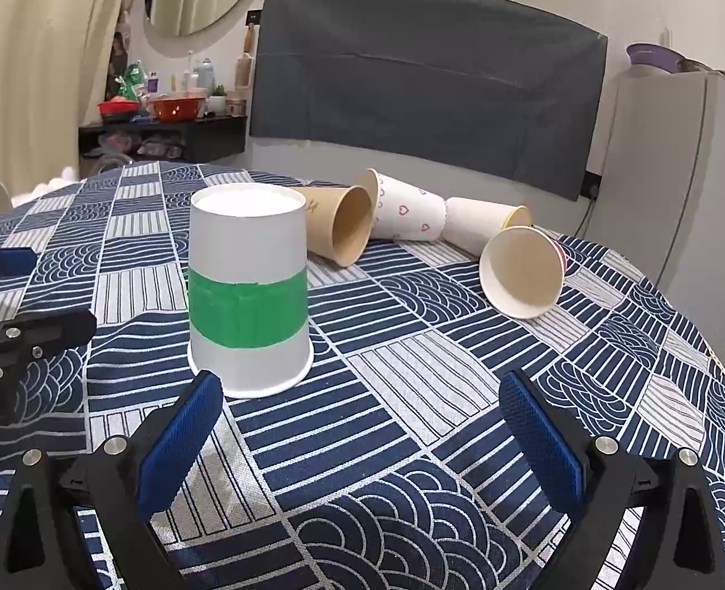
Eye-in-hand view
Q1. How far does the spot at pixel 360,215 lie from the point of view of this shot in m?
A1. Roughly 0.304 m.

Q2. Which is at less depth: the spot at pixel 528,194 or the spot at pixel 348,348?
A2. The spot at pixel 348,348, I think.

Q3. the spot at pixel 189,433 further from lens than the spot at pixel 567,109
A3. no

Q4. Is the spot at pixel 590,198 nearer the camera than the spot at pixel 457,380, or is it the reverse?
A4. I'd say the spot at pixel 457,380.

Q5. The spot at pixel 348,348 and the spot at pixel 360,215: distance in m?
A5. That's roughly 0.144 m.

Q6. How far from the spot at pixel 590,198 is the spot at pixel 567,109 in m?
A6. approx 0.305 m

